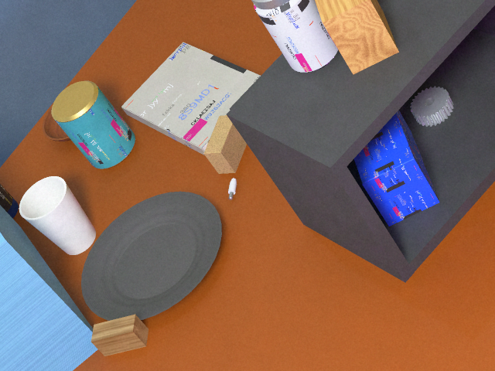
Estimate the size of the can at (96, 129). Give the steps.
Physical span ~ 12.7 cm
Opposite edges: (64, 88), (122, 161)
Apparent span = sqrt((122 - 64)**2 + (161 - 88)**2) = 93 px
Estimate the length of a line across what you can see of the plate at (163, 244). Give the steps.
Physical span ~ 20.2 cm
Opposite edges: (95, 313), (208, 200)
Apparent span = sqrt((208 - 95)**2 + (313 - 200)**2) = 160 px
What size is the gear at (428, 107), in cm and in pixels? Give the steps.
Physical span ~ 4.9 cm
Opposite edges: (413, 116), (449, 96)
Apparent span = sqrt((449 - 413)**2 + (116 - 96)**2) = 41 px
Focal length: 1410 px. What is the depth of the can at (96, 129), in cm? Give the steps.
Distance = focal length * physical span / apparent span = 1410 * 12.7 / 93 = 192.5 cm
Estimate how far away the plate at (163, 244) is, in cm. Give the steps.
Distance = focal length * physical span / apparent span = 1410 * 20.2 / 160 = 178.0 cm
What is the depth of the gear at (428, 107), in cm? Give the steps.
Distance = focal length * physical span / apparent span = 1410 * 4.9 / 41 = 168.5 cm
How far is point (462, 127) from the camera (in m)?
1.679
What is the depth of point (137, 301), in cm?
175.9
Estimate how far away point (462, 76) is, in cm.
173.5
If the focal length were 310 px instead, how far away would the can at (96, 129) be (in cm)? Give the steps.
Distance = focal length * physical span / apparent span = 310 * 12.7 / 93 = 42.3 cm
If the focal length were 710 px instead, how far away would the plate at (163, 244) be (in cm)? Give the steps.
Distance = focal length * physical span / apparent span = 710 * 20.2 / 160 = 89.6 cm
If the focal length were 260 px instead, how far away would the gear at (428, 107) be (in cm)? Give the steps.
Distance = focal length * physical span / apparent span = 260 * 4.9 / 41 = 31.1 cm
